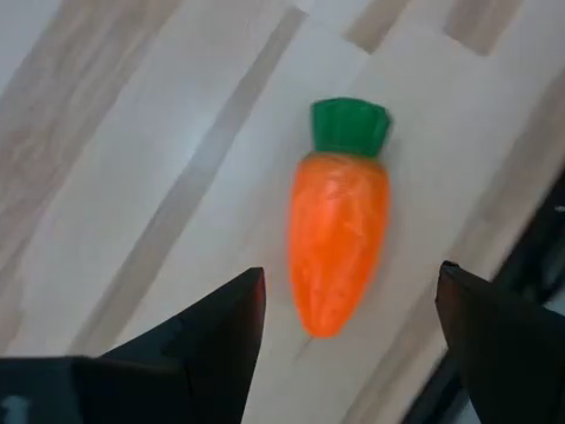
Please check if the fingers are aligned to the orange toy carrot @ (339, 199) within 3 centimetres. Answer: yes
